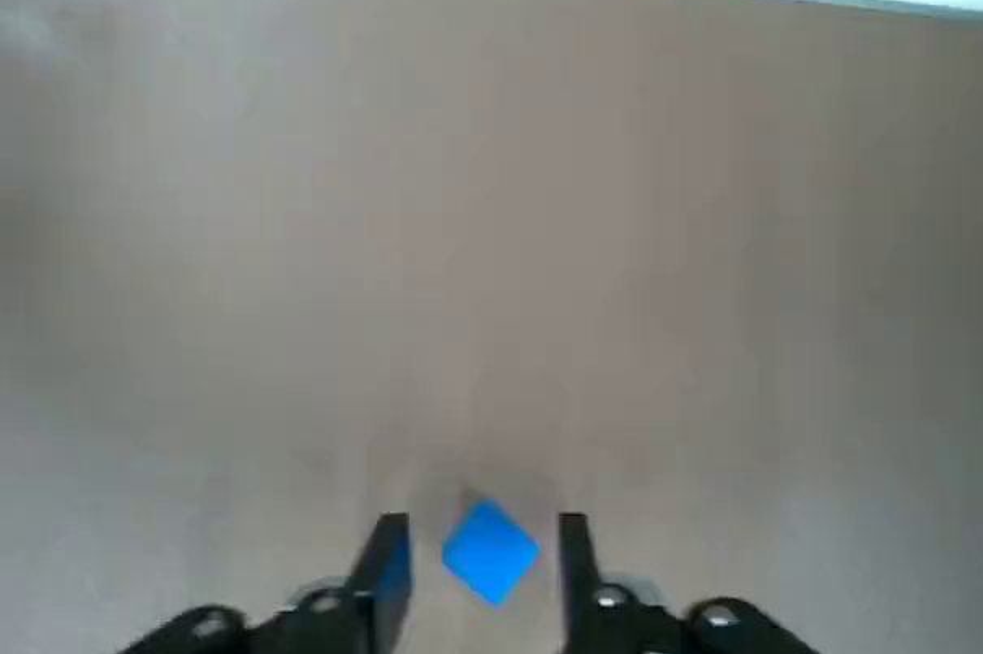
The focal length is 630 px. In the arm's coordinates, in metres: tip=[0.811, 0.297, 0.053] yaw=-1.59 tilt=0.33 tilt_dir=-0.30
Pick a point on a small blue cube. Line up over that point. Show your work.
Small blue cube: at (489, 550)
Going straight down, the gripper lands at: (483, 522)
Offset right in the picture ≈ 0.002 m
Offset up in the picture ≈ -0.008 m
Picture right, in the arm's axes = (cos(yaw), sin(yaw)) = (cos(-1.59), sin(-1.59)) = (-0.019, -1.000)
Picture up, in the arm's axes = (-sin(yaw), cos(yaw)) = (1.000, -0.019)
Move = offset right × picture right + offset up × picture up = 0.002 × (-0.019, -1.000) + (-0.008) × (1.000, -0.019) = (-0.008, -0.002) m
Target = tip + move = (0.811, 0.297) + (-0.008, -0.002) = (0.803, 0.295) m
Length of the move = √((-0.008)² + (-0.002)²) = 0.008 m
Already lined up (within 0.02 m)? 0.008 < 0.02, so yes
